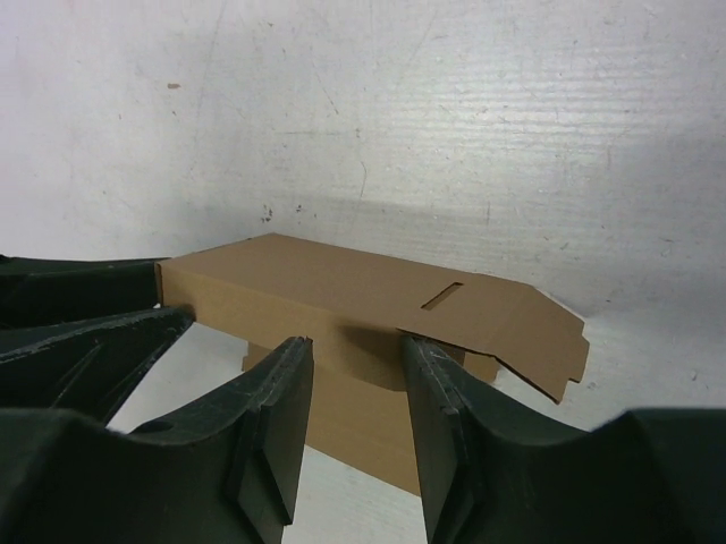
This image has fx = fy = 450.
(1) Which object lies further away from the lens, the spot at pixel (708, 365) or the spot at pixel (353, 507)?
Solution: spot at pixel (353, 507)
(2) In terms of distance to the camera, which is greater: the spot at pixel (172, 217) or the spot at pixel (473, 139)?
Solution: spot at pixel (172, 217)
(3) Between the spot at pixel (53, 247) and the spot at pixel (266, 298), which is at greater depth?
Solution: spot at pixel (53, 247)
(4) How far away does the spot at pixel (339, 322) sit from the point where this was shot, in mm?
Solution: 159
